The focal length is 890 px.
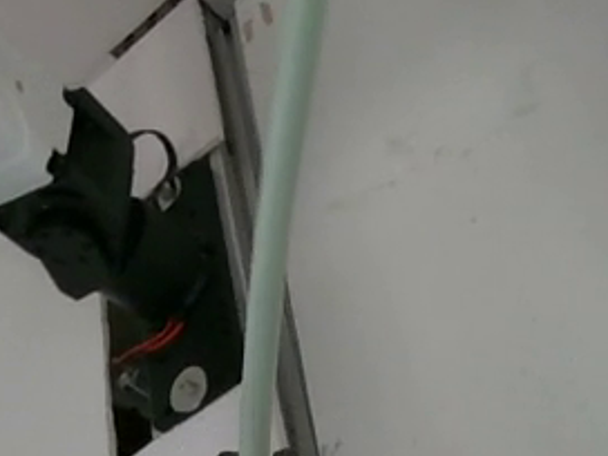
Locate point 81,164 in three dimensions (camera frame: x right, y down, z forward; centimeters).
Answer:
(-11.6, -3.2, 46.9)

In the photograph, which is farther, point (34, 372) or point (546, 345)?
point (34, 372)

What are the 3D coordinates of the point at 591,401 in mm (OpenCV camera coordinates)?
(118, 71, 358)

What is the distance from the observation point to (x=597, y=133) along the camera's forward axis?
42.7 centimetres

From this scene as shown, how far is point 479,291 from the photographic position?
0.424 meters

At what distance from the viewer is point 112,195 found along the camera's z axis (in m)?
0.486

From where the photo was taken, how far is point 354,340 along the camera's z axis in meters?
0.459

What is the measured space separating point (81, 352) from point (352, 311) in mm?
237

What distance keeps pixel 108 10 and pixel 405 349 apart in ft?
1.577

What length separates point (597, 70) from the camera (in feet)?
1.466

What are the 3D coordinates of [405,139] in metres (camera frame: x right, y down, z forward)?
(0.057, -0.048, 0.511)

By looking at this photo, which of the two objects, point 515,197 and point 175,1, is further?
point 175,1

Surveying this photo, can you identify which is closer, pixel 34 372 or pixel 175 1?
pixel 34 372

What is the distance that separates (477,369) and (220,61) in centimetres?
38.7

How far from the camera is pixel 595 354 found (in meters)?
0.369

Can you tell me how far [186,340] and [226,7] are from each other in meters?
0.368

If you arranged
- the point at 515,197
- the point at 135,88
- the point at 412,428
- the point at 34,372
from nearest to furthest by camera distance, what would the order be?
the point at 412,428 → the point at 515,197 → the point at 34,372 → the point at 135,88

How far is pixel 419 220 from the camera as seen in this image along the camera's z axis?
47.3 centimetres

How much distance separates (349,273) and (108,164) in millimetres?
144

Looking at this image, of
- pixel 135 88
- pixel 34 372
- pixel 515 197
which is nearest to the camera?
pixel 515 197

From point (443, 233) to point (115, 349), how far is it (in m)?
0.255

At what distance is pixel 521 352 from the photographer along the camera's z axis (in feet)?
1.284

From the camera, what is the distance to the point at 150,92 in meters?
0.724
